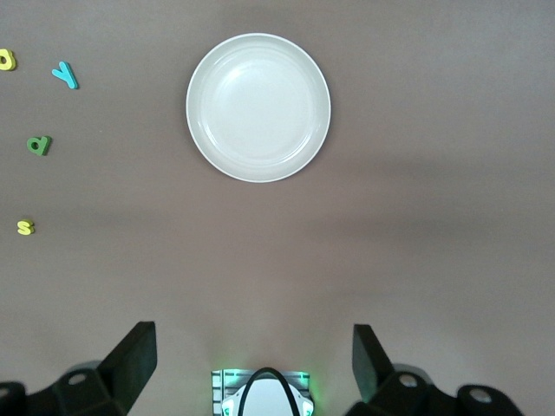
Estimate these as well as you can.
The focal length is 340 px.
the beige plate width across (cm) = 19.9
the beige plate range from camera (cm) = 47.6
